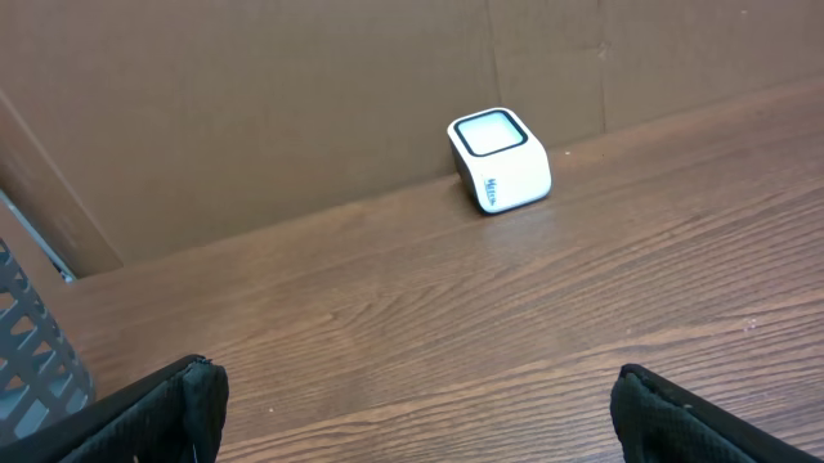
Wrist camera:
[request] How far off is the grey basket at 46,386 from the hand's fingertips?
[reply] 31.7 centimeters
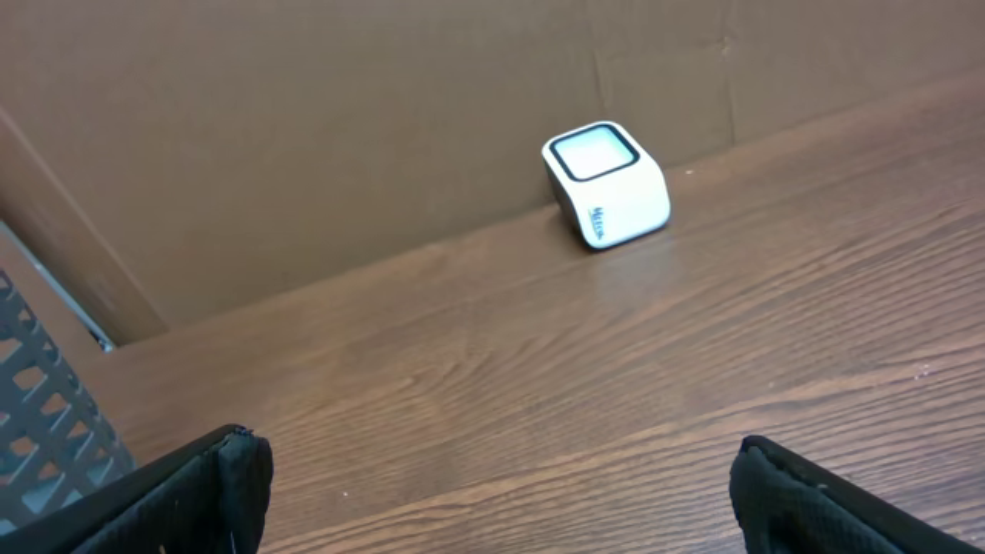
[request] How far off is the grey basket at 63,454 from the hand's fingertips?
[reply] 30.7 centimeters
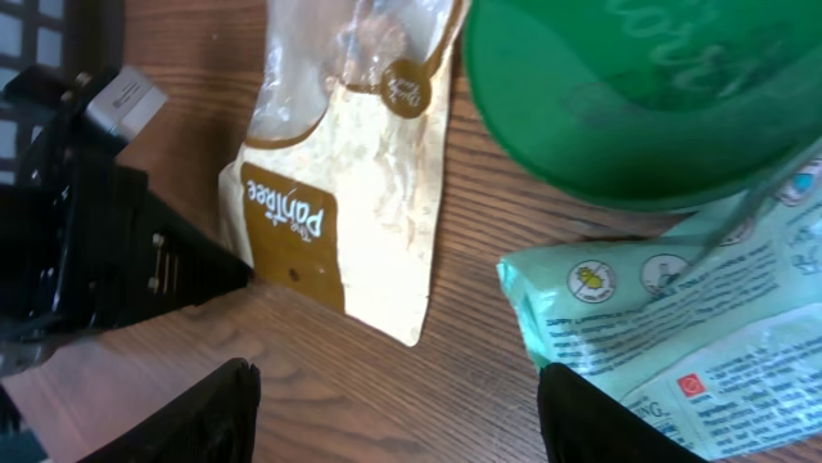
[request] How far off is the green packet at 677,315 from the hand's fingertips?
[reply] 7.5 centimeters
